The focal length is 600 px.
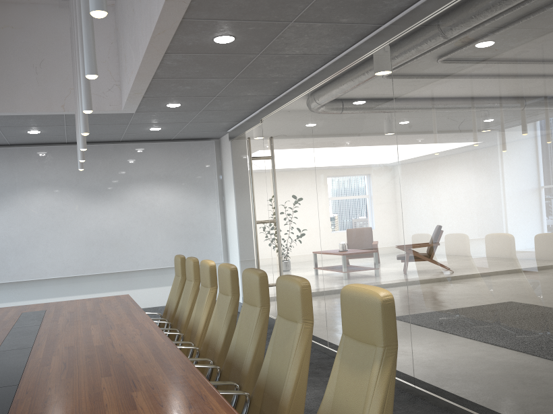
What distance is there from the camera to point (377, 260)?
6.18 metres

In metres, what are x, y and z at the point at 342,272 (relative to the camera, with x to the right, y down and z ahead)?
(0.77, 0.77, 6.99)

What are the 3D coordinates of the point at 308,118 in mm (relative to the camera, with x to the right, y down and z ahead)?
(407, -1126, 7688)

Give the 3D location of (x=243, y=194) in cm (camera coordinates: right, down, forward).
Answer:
(-59, -23, 1074)

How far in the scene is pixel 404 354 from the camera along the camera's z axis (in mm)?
5790

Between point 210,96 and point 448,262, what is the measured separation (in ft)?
14.5

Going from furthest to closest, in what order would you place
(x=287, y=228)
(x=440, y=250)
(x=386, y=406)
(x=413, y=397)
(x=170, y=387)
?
(x=287, y=228) → (x=413, y=397) → (x=440, y=250) → (x=170, y=387) → (x=386, y=406)

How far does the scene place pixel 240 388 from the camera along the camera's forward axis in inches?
158

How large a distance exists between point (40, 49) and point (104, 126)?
180cm

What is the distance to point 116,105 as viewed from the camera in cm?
858

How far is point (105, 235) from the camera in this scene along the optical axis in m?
11.3

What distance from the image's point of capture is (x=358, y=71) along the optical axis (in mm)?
6337

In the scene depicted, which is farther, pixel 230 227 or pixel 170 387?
pixel 230 227

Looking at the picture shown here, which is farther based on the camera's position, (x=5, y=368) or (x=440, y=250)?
(x=440, y=250)

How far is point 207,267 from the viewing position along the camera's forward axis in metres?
5.69

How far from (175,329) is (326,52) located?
337 centimetres

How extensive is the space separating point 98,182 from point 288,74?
5.47m

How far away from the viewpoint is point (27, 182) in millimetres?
10917

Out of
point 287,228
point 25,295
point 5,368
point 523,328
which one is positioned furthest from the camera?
point 25,295

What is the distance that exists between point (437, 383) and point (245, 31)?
3.62 meters

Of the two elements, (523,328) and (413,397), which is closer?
(523,328)

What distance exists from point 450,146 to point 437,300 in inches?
52.7

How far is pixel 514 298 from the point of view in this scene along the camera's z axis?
431 centimetres
